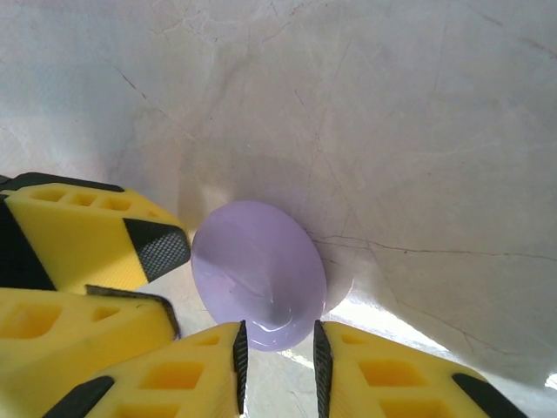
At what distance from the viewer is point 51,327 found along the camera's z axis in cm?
7.5

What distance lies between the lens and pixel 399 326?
0.096 metres

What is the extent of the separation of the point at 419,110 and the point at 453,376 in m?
0.055

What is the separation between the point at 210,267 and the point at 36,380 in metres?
0.054

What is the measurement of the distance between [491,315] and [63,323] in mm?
99

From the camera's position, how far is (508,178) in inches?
2.76

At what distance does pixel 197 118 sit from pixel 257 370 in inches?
4.15

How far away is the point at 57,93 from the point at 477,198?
0.680ft

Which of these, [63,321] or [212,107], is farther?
[212,107]

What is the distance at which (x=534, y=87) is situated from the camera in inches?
2.50

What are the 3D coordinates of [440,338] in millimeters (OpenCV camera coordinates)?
(44, 34, 90)

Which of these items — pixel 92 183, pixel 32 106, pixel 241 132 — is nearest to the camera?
pixel 241 132

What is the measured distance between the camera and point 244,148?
0.113 metres

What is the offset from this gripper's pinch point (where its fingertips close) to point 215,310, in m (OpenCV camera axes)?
(-0.021, -0.002, 0.022)

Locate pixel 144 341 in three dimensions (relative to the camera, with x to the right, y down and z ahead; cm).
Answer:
(-3.4, 3.4, 8.9)

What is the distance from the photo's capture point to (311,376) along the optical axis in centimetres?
12.5

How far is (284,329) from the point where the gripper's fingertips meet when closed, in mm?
5

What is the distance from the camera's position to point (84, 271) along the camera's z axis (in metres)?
0.124

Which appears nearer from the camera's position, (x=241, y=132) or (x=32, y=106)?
(x=241, y=132)

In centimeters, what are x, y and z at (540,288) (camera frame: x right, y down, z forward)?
(5.7, 1.7, 7.2)

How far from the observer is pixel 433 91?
0.074 m

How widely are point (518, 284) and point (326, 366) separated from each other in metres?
0.046

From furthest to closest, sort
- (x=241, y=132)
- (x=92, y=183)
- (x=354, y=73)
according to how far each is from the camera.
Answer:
(x=92, y=183) → (x=241, y=132) → (x=354, y=73)

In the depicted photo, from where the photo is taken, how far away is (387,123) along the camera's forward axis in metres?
0.082

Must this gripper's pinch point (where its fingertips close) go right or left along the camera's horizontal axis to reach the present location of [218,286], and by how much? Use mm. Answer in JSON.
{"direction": "left", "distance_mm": 19}

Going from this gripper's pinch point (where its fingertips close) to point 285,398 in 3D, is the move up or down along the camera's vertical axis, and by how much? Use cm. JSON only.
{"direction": "down", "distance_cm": 4.1}

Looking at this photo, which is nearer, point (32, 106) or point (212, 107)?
point (212, 107)
